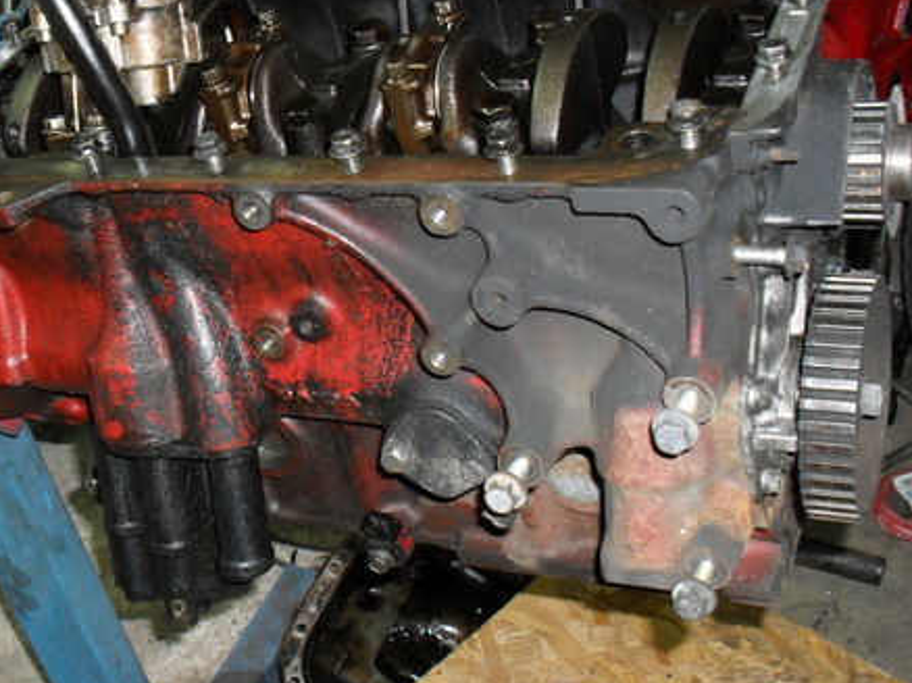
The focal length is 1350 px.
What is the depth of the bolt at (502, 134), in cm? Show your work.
Endpoints: (497, 94), (504, 174)
Real span ≈ 3.5 cm
Span in pixels = √((504 - 497)² + (174 - 94)²) = 80 px
Depth = focal length × real span / span in pixels = 1350 × 3.5 / 80 = 59.1 cm
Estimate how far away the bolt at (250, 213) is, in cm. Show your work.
Endpoints: (232, 211), (272, 211)
Real span ≈ 1.9 cm
Span in pixels = 272 - 232 = 40 px
Depth = focal length × real span / span in pixels = 1350 × 1.9 / 40 = 64.1 cm
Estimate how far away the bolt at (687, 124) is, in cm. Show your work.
Endpoints: (686, 98), (686, 151)
Real span ≈ 2.1 cm
Span in pixels = 151 - 98 = 53 px
Depth = focal length × real span / span in pixels = 1350 × 2.1 / 53 = 53.5 cm
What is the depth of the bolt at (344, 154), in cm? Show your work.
Endpoints: (348, 128), (348, 173)
Real span ≈ 2.0 cm
Span in pixels = 173 - 128 = 45 px
Depth = focal length × real span / span in pixels = 1350 × 2.0 / 45 = 60.0 cm
